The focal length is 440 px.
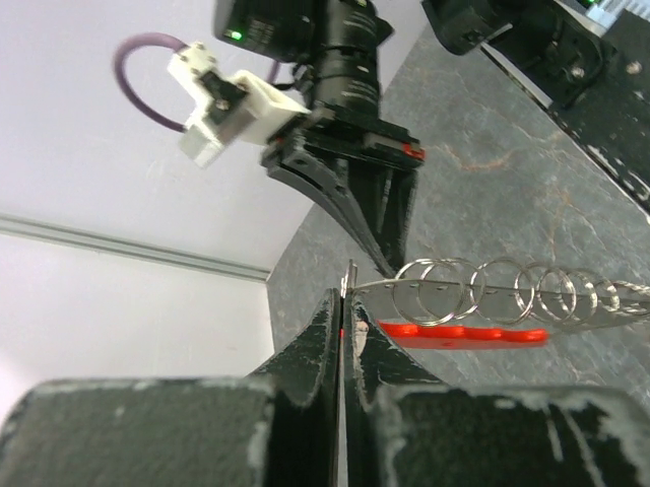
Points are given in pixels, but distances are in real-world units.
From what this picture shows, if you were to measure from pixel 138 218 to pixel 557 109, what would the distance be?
2.673 feet

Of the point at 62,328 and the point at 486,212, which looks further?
the point at 62,328

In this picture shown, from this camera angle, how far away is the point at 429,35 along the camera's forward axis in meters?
0.707

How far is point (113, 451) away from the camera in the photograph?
0.103ft

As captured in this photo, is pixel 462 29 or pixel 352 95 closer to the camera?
pixel 352 95

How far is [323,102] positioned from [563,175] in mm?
290

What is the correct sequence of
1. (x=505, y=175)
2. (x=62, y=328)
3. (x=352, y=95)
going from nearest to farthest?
(x=352, y=95) < (x=505, y=175) < (x=62, y=328)

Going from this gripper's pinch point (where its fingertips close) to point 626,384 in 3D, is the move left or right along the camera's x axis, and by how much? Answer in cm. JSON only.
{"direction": "right", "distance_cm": 23.8}

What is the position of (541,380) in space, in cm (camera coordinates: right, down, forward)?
(20.7, 13.1, 40.5)

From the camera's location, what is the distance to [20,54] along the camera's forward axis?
0.691 m

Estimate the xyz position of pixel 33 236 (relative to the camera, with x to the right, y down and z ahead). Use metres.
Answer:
(-0.584, -0.013, 0.907)

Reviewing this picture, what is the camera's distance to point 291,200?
0.983m

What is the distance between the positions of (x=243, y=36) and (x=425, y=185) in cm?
39.0

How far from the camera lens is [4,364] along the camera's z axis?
73.2cm

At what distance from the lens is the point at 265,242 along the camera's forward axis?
1.061 meters

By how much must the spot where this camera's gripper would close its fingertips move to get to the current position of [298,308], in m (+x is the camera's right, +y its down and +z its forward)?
(-0.060, 0.115, 0.756)

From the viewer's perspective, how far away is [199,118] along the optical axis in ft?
0.845

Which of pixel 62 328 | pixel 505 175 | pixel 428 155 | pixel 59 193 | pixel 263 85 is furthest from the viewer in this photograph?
pixel 59 193

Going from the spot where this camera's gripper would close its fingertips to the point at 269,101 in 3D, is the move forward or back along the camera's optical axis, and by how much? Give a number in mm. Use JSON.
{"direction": "forward", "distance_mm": 117}

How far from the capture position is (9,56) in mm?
690

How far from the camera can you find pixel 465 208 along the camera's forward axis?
0.546m

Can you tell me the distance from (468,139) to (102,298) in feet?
2.456

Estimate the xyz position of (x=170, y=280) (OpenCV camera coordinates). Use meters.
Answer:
(-0.342, 0.082, 0.994)

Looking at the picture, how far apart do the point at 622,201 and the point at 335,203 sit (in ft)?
0.870

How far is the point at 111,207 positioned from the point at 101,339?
266mm

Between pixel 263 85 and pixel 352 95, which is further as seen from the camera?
pixel 352 95

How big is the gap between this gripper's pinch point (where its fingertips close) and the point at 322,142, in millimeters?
157
